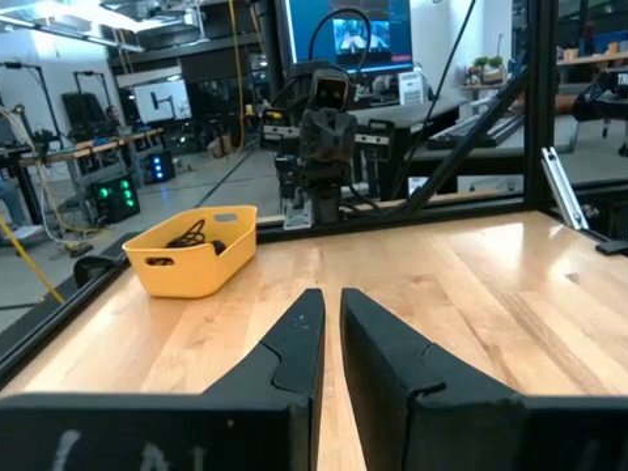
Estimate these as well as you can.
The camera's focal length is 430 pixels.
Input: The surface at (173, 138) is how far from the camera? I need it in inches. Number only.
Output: 218.6
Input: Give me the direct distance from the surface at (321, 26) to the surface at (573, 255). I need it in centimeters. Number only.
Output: 85.9
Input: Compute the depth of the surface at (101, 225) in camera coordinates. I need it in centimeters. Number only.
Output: 426.7
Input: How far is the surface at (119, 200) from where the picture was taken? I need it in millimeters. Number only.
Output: 4466
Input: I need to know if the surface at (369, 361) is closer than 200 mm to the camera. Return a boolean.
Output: true
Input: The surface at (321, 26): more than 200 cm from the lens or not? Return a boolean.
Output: false
